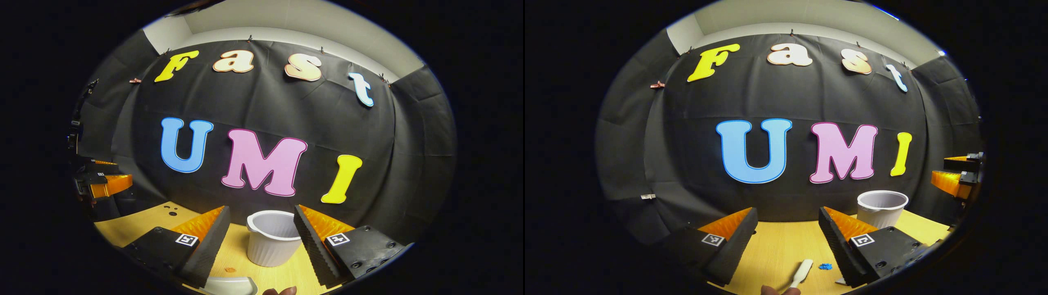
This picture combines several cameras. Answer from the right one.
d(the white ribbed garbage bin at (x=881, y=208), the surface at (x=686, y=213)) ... 0.910m
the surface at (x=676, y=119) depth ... 0.463m
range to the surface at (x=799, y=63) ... 0.487m
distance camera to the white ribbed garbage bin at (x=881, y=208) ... 0.314m
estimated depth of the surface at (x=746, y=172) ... 0.508m
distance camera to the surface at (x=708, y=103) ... 0.473m
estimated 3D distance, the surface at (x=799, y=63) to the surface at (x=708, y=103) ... 0.467m
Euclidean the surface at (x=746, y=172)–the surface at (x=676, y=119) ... 0.481m
